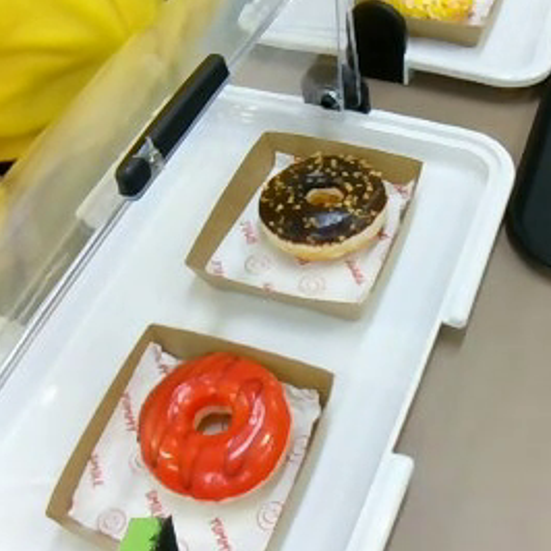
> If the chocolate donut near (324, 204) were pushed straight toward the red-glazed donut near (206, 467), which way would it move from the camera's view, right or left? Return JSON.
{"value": "left"}
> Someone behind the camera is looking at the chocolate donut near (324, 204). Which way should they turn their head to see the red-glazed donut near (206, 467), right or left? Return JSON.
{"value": "left"}
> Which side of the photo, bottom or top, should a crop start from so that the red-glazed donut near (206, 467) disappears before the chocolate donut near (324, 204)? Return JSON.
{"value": "bottom"}
